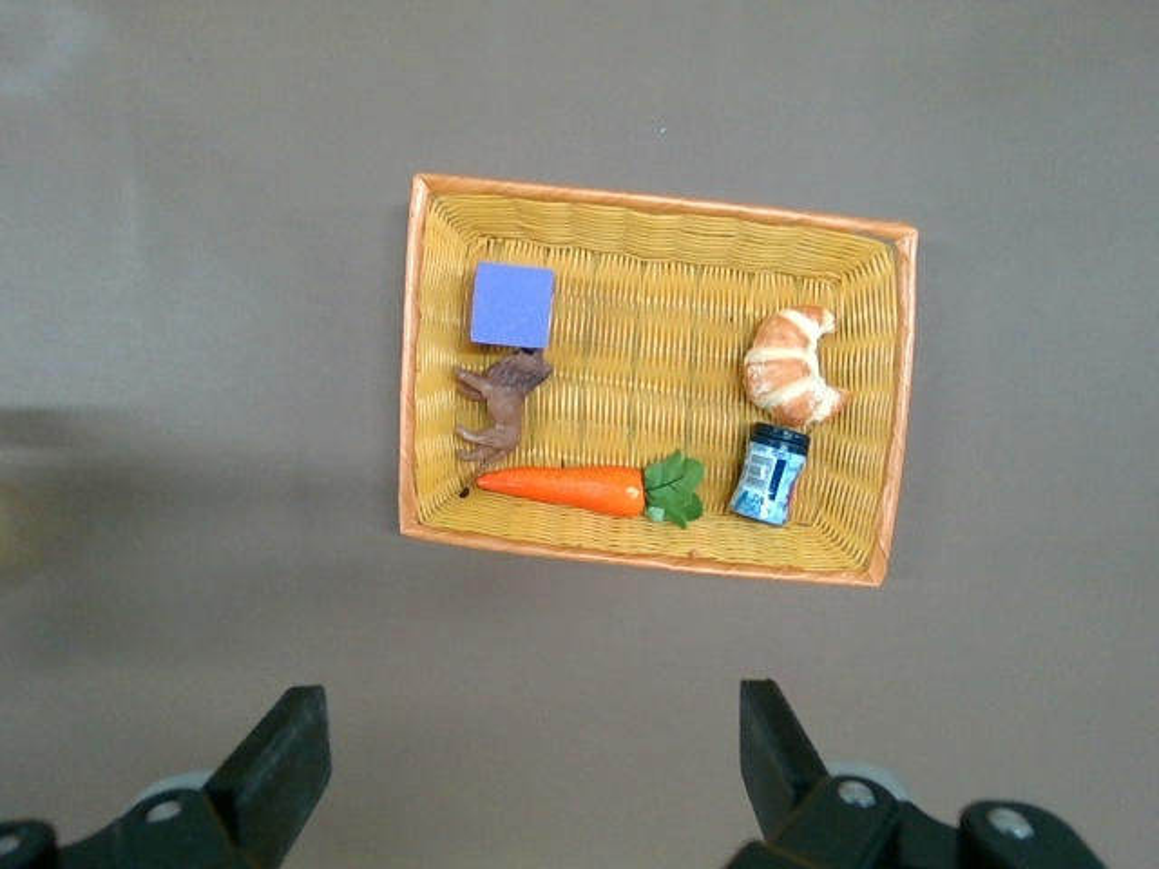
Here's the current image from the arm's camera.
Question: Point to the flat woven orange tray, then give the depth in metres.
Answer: [422, 362], 0.549m

